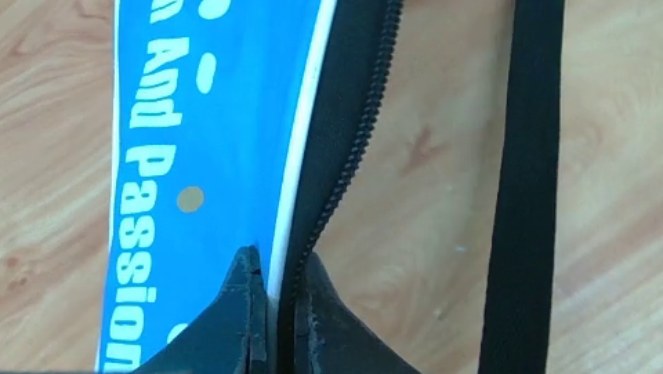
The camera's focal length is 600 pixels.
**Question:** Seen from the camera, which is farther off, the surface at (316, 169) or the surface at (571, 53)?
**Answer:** The surface at (571, 53)

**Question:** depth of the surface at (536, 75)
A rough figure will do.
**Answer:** 25 centimeters

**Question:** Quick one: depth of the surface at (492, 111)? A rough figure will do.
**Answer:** 26 centimeters

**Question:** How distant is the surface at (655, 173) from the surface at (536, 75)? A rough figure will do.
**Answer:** 6 centimeters

